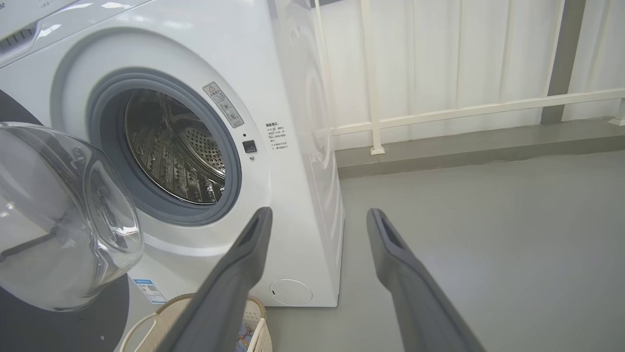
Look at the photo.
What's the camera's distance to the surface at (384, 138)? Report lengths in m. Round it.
about 1.27 m

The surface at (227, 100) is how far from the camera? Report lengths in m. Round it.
about 0.39 m

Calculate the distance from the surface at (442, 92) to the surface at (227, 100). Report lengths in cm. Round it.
about 104 cm

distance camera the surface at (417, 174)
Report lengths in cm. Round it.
about 109 cm

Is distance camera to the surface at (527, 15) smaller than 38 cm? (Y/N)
N

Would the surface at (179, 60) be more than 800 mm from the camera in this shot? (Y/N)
N

